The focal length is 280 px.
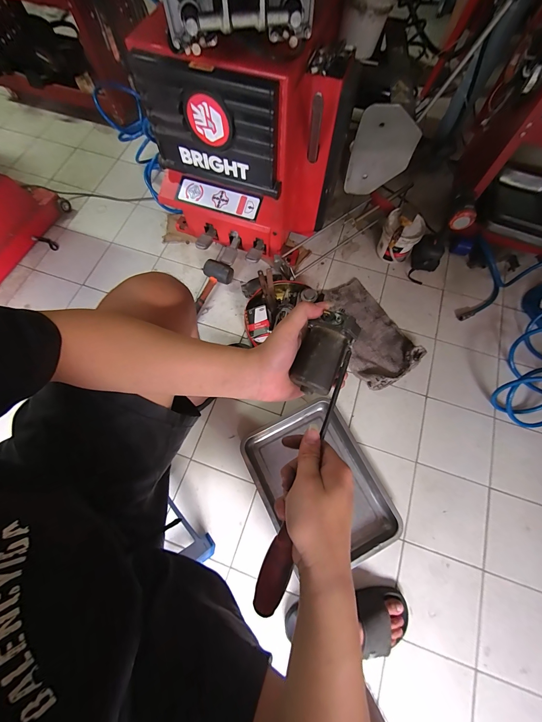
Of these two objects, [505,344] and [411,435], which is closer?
[411,435]

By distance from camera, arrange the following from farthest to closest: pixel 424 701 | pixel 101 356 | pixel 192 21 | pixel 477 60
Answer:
pixel 477 60 → pixel 424 701 → pixel 192 21 → pixel 101 356

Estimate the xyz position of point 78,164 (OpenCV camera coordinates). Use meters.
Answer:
(-0.774, -0.790, 1.127)

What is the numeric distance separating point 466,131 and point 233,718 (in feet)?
5.779

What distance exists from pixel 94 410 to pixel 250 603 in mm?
589

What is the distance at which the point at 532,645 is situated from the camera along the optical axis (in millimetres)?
644

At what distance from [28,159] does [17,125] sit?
0.262 m

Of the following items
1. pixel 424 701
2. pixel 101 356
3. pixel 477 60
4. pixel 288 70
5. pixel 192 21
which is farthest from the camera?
pixel 477 60

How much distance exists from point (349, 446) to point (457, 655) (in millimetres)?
497

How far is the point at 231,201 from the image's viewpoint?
776mm

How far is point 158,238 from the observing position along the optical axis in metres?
1.028

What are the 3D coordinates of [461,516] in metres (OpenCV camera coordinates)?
(0.494, 0.403, 0.729)

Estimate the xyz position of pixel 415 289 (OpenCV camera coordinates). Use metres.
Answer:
(0.499, -0.248, 0.971)

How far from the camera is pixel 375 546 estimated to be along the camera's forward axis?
26.75 inches

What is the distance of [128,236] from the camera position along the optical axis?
41.06 inches

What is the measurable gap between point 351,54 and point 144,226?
2.642 feet

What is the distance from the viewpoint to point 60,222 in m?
1.024

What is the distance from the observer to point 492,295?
0.939 metres

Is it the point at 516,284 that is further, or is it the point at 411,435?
the point at 516,284

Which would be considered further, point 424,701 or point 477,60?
point 477,60

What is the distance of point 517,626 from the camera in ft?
2.151

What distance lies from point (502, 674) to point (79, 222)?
177.5 cm

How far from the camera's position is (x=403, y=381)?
85.3cm
